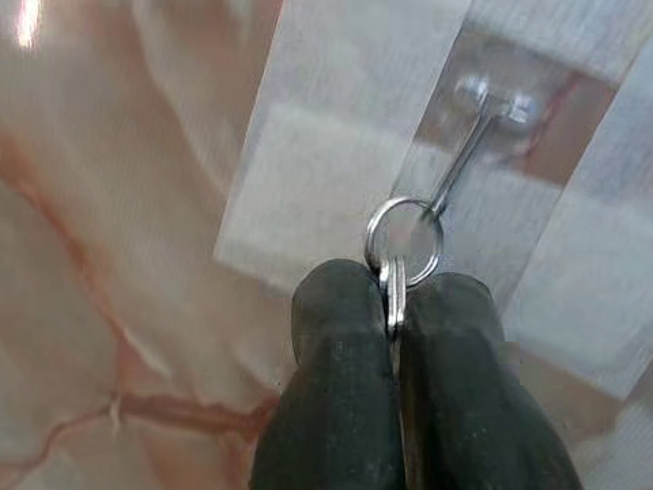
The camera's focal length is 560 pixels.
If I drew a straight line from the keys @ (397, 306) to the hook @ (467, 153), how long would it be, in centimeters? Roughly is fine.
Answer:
3 centimeters
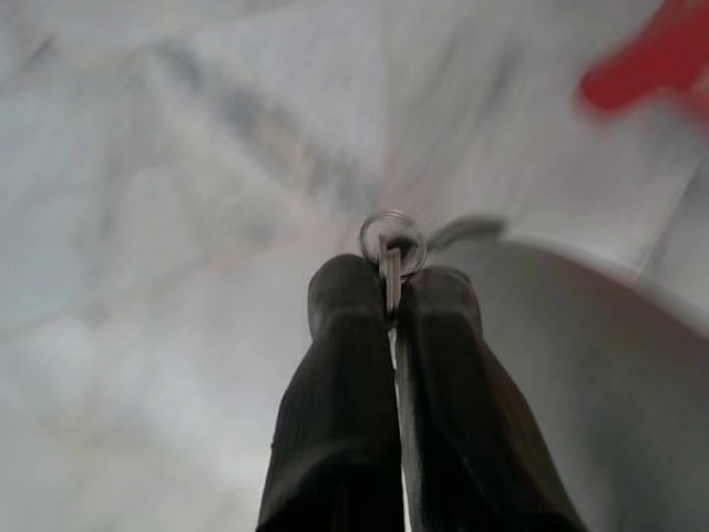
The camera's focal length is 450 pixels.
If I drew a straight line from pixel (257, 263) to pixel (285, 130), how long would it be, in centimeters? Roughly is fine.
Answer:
19 centimeters
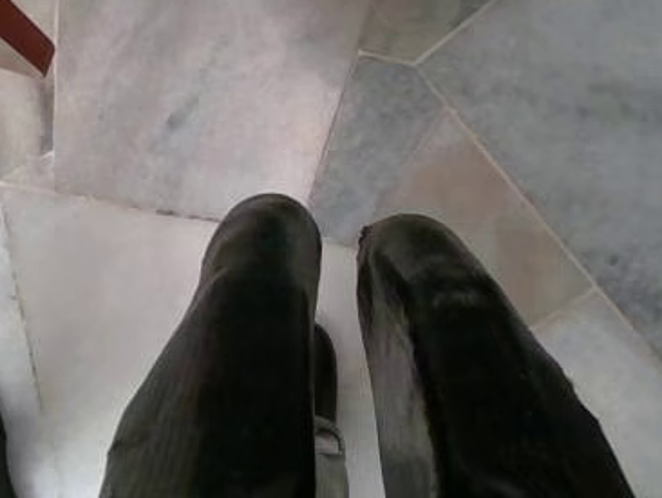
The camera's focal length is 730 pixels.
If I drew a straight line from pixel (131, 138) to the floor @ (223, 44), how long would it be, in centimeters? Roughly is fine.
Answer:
12 centimeters
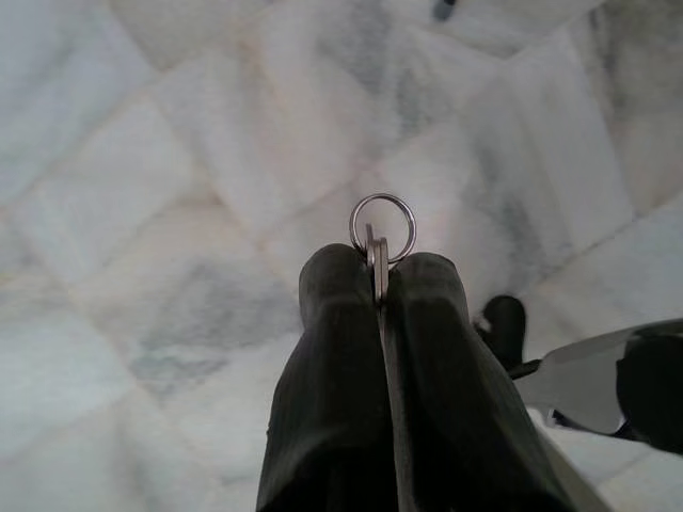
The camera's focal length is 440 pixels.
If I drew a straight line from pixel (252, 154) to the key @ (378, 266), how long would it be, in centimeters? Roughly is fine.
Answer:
59 centimeters
